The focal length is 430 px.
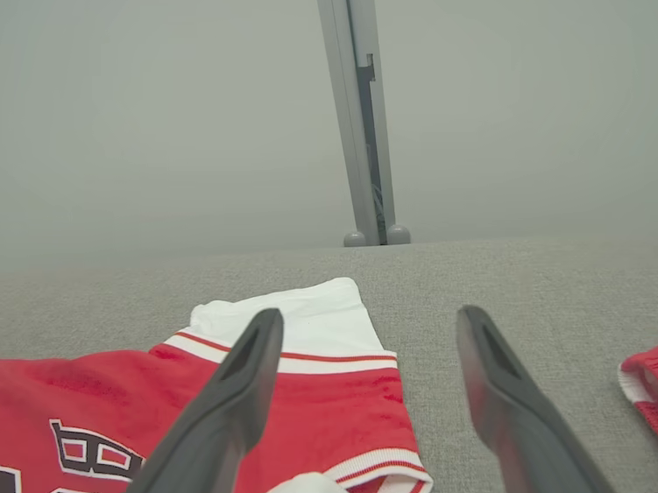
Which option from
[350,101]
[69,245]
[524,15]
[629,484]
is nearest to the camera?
[629,484]

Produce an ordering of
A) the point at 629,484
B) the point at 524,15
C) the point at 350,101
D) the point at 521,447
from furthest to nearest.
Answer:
the point at 350,101
the point at 524,15
the point at 629,484
the point at 521,447

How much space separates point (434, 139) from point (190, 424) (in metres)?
0.62

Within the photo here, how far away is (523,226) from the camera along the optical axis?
0.66 meters

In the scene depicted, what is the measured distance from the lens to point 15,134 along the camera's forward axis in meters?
0.74

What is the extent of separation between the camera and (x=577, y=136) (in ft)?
1.95

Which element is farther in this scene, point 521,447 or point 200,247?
point 200,247

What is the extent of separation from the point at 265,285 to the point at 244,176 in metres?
0.37

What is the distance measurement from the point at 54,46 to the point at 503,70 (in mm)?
631

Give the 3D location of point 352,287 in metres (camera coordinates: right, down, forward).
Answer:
(0.018, 0.032, 0.337)

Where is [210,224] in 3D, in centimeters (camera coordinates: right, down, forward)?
(-20.2, -3.7, 75.7)

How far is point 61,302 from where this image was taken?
413mm

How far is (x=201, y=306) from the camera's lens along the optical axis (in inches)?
13.26

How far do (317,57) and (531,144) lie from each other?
32.3cm

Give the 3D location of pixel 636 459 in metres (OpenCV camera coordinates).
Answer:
(0.140, 0.097, 0.178)

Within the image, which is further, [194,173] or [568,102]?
[194,173]

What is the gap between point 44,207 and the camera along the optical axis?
79.6 cm

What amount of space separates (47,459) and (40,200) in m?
0.69

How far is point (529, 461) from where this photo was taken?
63 millimetres

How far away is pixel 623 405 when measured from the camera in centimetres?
20.3

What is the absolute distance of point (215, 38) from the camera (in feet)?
2.03

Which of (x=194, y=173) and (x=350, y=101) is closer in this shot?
(x=350, y=101)

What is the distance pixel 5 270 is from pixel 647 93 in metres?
1.13
